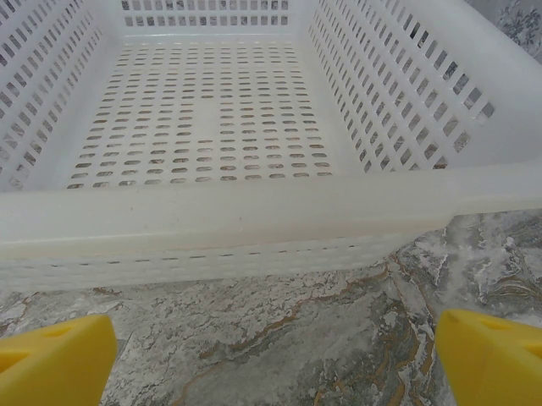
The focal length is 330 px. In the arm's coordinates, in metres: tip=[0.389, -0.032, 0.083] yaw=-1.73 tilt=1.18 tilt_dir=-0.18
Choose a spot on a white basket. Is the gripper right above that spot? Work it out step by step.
White basket: pixel (294, 113)
Where the gripper would land: (270, 388)
Offset right in the image ≈ 0.020 m
Offset up in the image ≈ 0.193 m
Image right, in the arm's axes = (cos(yaw), sin(yaw)) = (cos(-1.73), sin(-1.73)) = (-0.159, -0.987)
Image up, in the arm's axes = (-sin(yaw), cos(yaw)) = (0.987, -0.159)
Move = offset right × image right + offset up × image up = 0.020 × (-0.159, -0.987) + 0.193 × (0.987, -0.159) = (0.187, -0.050) m
Target = tip + move = (0.389, -0.032) + (0.187, -0.050) = (0.576, -0.082) m
Distance to move = √(0.187² + (-0.050)²) = 0.194 m
Lined up (within 0.02 m)? 0.194 ≥ 0.02, so no
